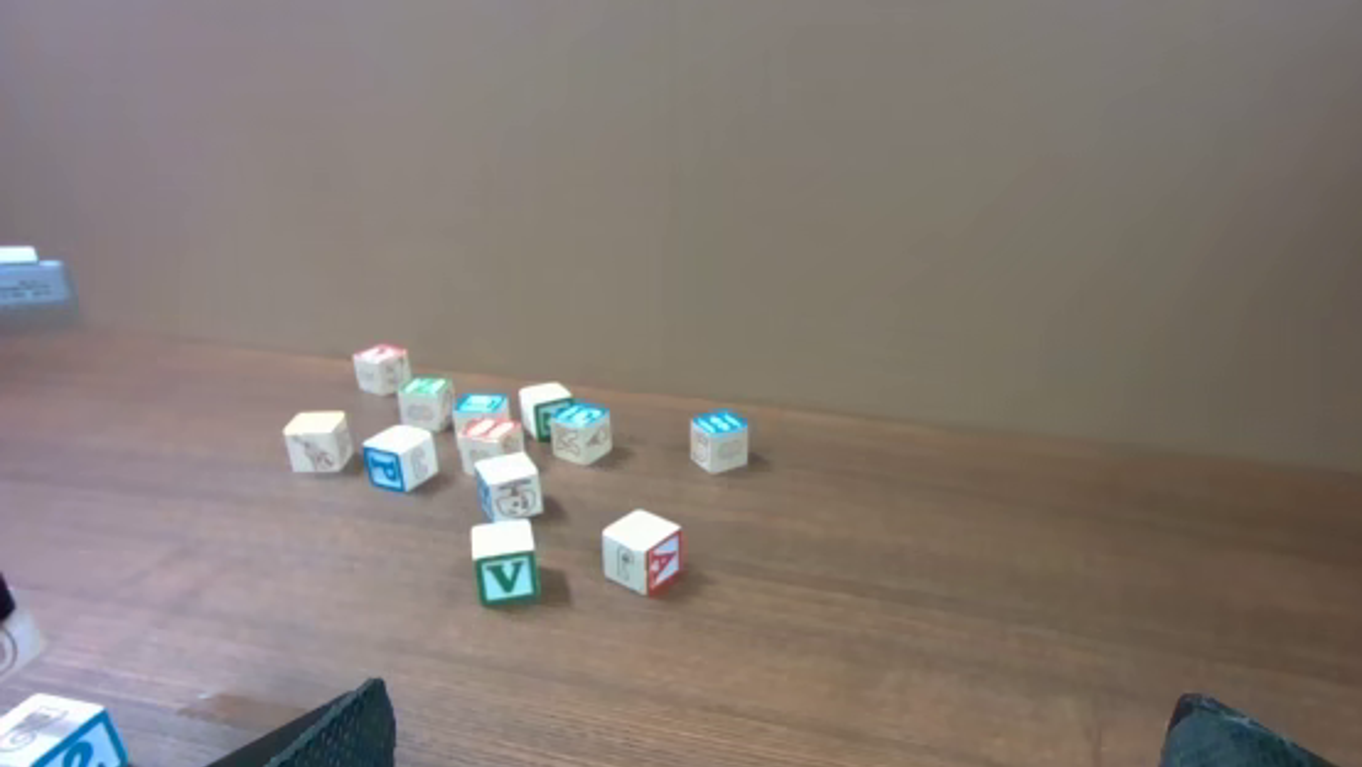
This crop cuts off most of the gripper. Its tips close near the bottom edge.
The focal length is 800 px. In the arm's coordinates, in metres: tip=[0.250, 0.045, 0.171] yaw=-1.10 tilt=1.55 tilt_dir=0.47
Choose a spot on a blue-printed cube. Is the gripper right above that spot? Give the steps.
Blue-printed cube: pixel (62, 751)
Spot straight below the gripper: below the picture
Gap right in the picture ≈ -0.243 m
Gap up in the picture ≈ 0.128 m
Picture right, in the arm's axes = (cos(yaw), sin(yaw)) = (cos(-1.10), sin(-1.10)) = (0.454, -0.891)
Picture up, in the arm's axes = (-sin(yaw), cos(yaw)) = (0.891, 0.454)
Move = gap right × picture right + gap up × picture up = -0.243 × (0.454, -0.891) + 0.128 × (0.891, 0.454) = (0.004, 0.275) m
Target = tip + move = (0.250, 0.045) + (0.004, 0.275) = (0.254, 0.320) m
Length of the move = √(0.004² + 0.275²) = 0.275 m
Lined up (within 0.02 m)? 0.275 ≥ 0.02, so no
